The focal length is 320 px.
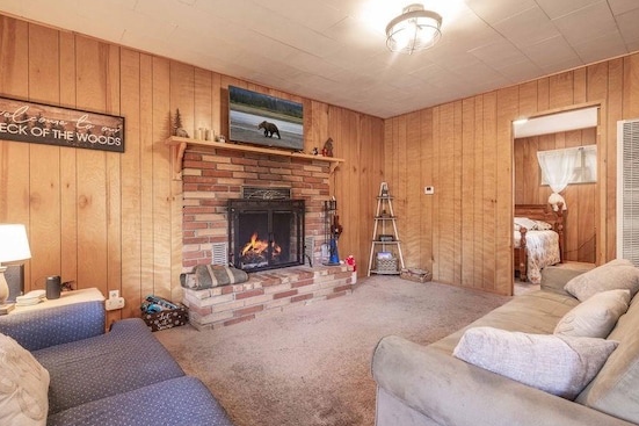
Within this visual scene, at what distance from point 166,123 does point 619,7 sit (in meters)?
3.77

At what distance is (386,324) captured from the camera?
293 centimetres

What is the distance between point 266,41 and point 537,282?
4.78 meters

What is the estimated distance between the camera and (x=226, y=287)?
2943 mm

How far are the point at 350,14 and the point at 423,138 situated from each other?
8.83 feet

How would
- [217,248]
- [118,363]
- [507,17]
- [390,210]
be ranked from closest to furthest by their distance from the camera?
[118,363]
[507,17]
[217,248]
[390,210]

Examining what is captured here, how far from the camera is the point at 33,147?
246cm

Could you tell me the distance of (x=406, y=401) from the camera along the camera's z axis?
104 cm

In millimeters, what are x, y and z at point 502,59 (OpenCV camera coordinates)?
(1788, -1496, 3280)

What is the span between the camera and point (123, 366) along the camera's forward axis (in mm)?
1398

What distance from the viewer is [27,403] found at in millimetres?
903

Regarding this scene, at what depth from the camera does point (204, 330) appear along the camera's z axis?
2754 mm

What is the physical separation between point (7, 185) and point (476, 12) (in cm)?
372

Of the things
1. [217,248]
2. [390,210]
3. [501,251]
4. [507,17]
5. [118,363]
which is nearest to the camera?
[118,363]

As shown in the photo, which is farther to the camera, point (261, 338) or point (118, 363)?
point (261, 338)

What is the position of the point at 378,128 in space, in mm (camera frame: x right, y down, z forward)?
(925, -1333, 5201)

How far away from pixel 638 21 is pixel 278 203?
3.46 m

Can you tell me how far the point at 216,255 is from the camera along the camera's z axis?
130 inches

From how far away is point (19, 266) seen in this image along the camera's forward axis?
2.11 meters

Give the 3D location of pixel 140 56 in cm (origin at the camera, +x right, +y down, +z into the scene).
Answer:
(-165, -144, 296)

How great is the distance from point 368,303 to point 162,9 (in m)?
3.22

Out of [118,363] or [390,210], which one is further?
[390,210]

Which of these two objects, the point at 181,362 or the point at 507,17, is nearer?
the point at 181,362
